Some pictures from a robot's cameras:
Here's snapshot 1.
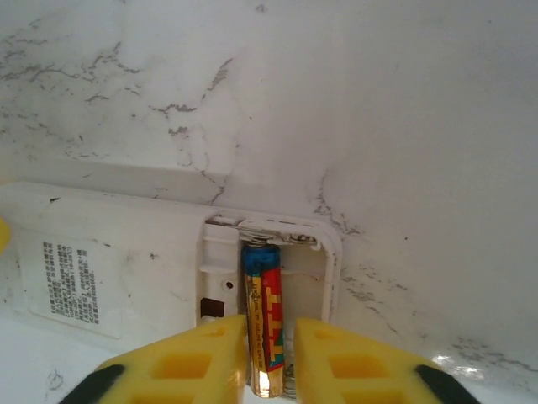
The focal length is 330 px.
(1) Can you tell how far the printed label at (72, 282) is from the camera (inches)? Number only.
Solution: 4.2
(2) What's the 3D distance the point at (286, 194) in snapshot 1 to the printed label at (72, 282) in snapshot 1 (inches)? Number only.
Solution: 2.9
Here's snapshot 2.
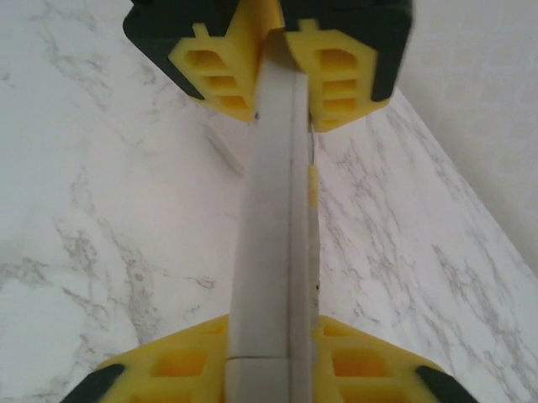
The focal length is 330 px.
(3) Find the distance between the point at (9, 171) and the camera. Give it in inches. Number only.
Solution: 7.9
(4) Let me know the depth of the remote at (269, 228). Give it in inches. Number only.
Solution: 2.7
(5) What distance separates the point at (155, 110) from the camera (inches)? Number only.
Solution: 10.8
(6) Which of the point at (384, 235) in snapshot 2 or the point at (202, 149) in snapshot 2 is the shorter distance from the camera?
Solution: point at (202, 149) in snapshot 2
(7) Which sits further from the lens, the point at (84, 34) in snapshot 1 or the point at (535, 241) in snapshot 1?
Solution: point at (84, 34) in snapshot 1
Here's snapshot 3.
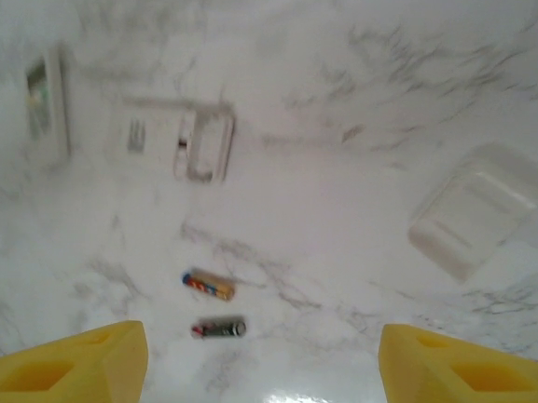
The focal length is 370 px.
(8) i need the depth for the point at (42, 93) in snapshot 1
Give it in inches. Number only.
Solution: 4.7
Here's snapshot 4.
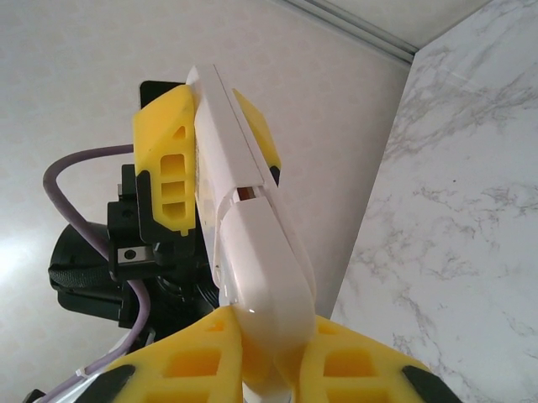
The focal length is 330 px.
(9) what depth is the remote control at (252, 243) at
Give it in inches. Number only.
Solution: 3.1
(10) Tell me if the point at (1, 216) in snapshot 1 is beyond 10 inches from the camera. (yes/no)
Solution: no
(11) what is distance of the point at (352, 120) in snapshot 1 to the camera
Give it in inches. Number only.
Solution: 3.3
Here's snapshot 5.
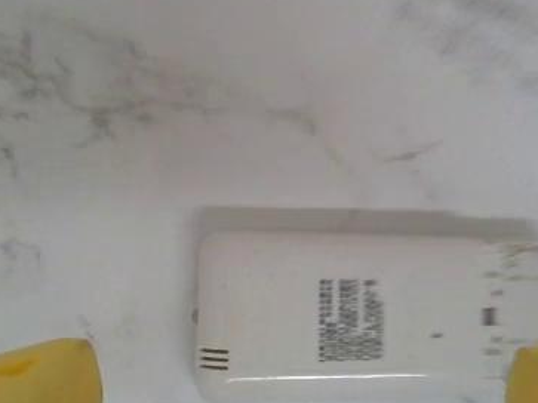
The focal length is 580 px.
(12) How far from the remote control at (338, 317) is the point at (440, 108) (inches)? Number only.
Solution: 3.5
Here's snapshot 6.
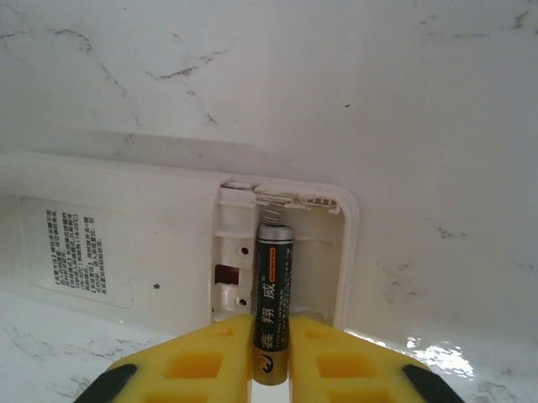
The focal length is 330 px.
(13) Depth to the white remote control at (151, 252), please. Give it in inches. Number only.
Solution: 3.7
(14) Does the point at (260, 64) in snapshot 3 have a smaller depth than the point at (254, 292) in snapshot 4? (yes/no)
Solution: no
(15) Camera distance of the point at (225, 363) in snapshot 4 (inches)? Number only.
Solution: 2.5
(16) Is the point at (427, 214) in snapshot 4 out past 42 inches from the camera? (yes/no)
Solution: no
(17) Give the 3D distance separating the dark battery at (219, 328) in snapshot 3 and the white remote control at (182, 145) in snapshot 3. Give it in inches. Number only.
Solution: 5.2
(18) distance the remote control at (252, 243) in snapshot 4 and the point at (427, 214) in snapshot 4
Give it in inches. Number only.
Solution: 19.2
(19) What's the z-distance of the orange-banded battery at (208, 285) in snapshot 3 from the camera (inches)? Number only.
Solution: 10.1
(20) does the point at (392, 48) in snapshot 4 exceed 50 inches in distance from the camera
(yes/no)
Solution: no
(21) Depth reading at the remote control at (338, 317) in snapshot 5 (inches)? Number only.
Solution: 7.1
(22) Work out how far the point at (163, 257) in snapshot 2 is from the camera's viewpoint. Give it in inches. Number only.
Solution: 8.8
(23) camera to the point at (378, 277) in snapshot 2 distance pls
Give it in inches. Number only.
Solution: 12.3
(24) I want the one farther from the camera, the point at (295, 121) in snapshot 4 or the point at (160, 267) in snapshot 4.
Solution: point at (295, 121) in snapshot 4
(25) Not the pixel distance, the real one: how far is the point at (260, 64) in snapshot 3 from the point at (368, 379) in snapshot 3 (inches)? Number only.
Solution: 8.3
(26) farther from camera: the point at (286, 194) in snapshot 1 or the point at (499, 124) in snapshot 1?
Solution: point at (286, 194) in snapshot 1
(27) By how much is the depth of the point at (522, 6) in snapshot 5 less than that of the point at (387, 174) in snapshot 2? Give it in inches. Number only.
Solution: 6.8
